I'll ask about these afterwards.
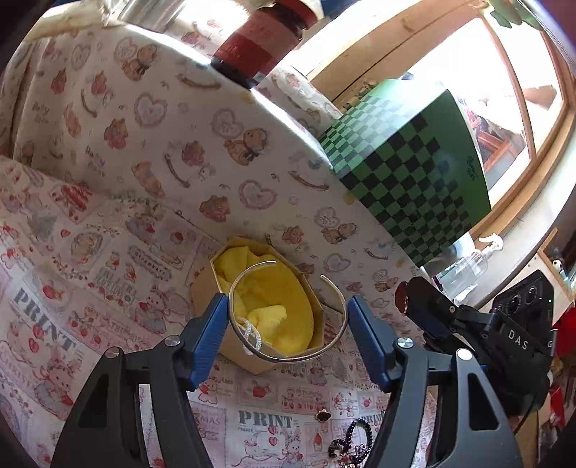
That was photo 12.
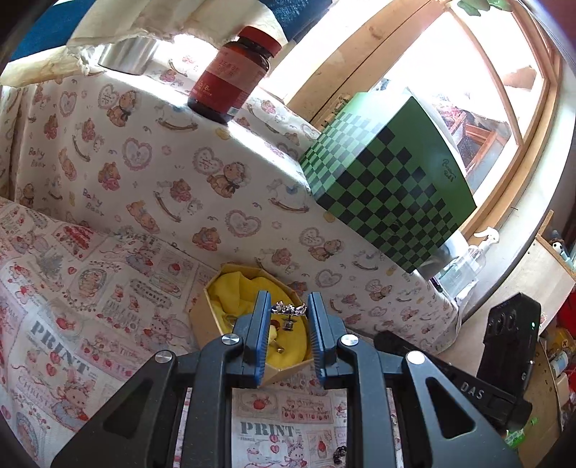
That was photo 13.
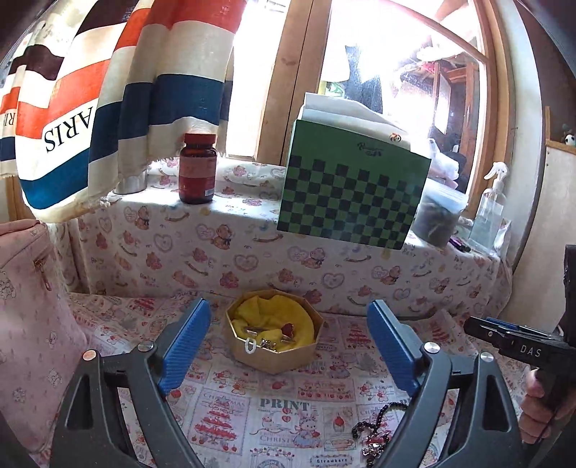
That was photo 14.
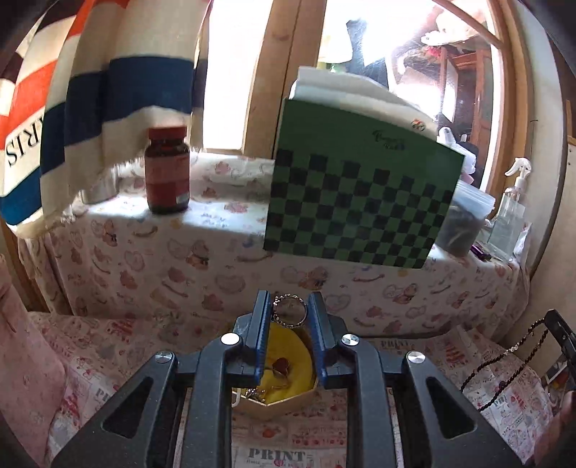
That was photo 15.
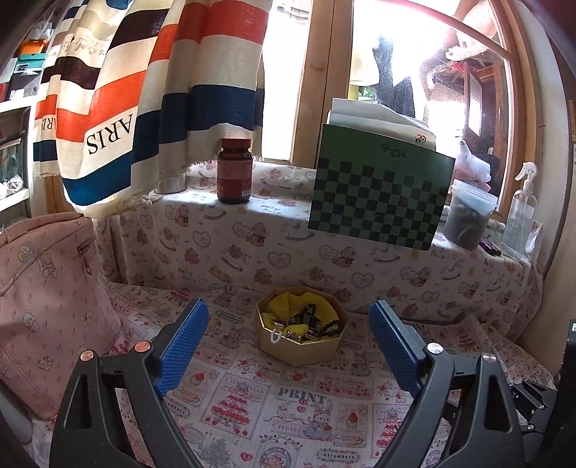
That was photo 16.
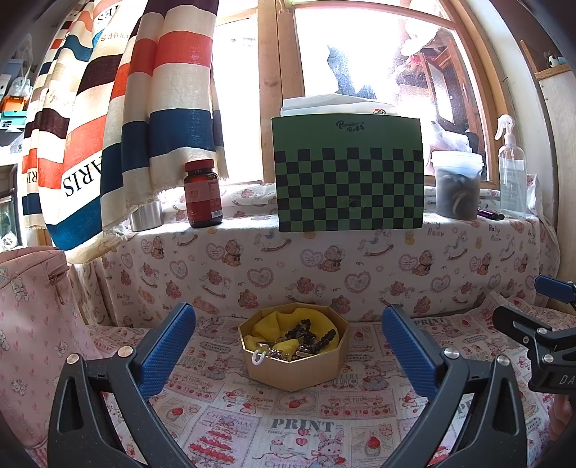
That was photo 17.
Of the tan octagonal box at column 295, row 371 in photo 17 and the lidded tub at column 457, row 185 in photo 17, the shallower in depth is the tan octagonal box.
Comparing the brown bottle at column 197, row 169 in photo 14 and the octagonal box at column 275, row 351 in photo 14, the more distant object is the brown bottle.
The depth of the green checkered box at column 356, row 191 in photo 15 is 6.7 in.
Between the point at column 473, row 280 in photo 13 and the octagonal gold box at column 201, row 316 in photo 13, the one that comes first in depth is the octagonal gold box at column 201, row 316 in photo 13.
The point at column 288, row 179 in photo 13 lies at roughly 8.0 in from the camera.
